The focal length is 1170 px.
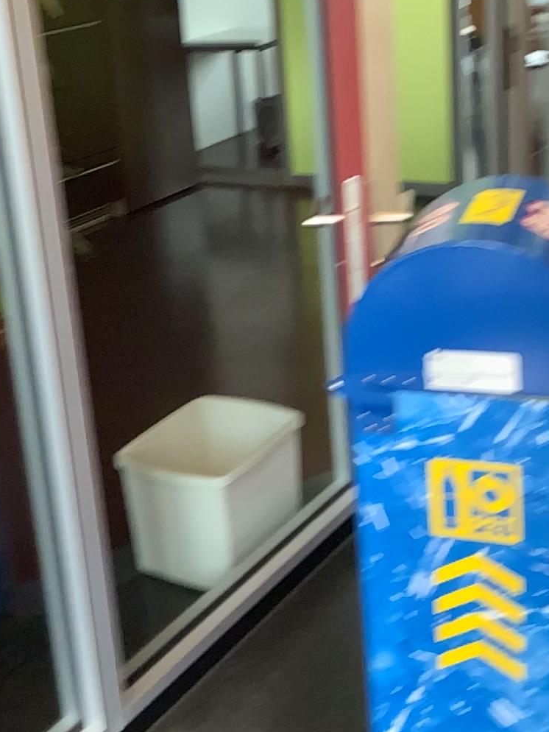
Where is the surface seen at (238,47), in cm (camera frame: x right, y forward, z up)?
(-8, 268, 74)

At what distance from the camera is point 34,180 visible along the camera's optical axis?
189 centimetres

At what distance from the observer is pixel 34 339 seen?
1937mm

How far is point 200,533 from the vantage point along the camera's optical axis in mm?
2795

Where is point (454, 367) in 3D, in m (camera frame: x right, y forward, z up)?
(0.26, 1.74, 0.00)

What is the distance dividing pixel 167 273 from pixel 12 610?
83cm

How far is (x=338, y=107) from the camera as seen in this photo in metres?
1.86

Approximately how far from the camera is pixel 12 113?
184 centimetres

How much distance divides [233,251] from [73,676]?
108 cm

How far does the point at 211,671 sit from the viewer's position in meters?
2.59

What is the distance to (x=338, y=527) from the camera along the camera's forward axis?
2.98m

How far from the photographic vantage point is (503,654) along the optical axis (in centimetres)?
190

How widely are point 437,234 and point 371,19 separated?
13.8 inches

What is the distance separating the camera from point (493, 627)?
6.21ft

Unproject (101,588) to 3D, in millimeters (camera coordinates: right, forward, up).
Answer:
(-317, 2172, -403)

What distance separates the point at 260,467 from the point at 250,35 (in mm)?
1031
